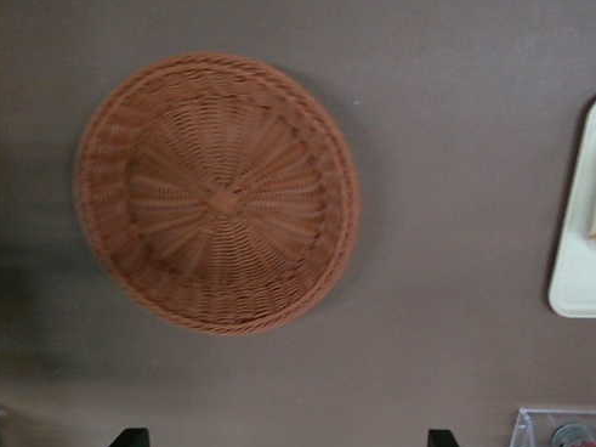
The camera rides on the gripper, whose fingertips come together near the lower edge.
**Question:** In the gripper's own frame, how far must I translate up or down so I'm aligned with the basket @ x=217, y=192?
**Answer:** The up/down offset of the basket @ x=217, y=192 from the tool axis, in the gripper's own frame, is 94mm up.

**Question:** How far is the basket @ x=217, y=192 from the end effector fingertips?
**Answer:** Right now, the basket @ x=217, y=192 is 406mm from the gripper tips.

